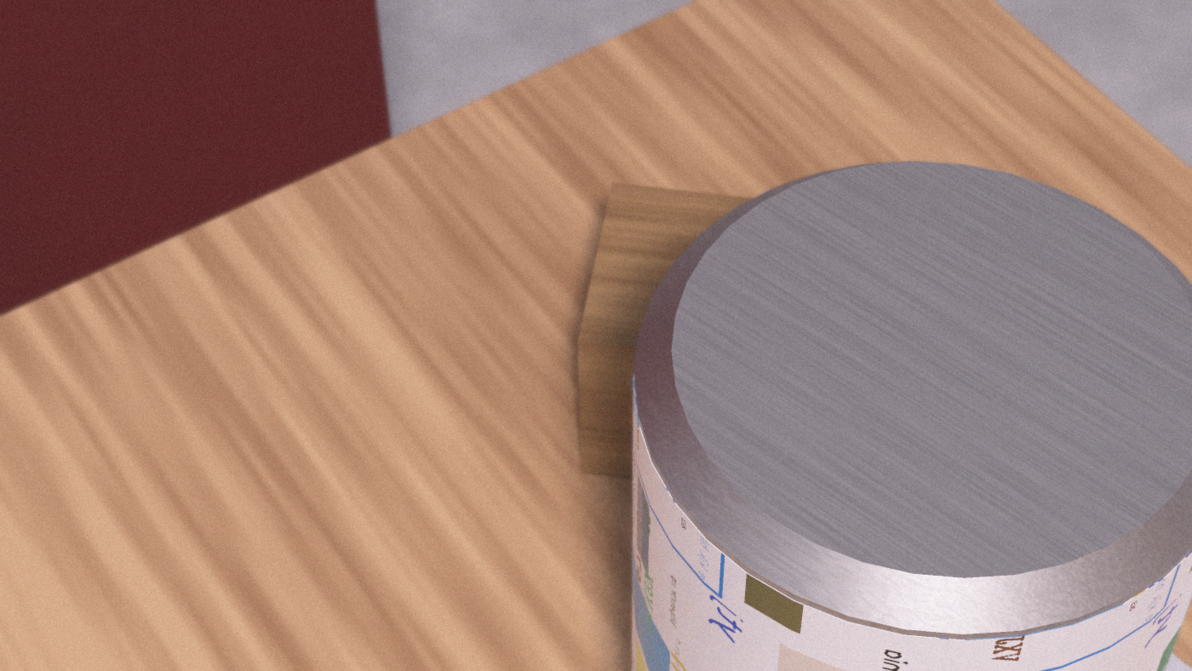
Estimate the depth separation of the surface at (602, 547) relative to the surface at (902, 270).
12.4 cm
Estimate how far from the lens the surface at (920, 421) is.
22.8 cm
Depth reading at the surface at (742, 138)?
42.8 cm
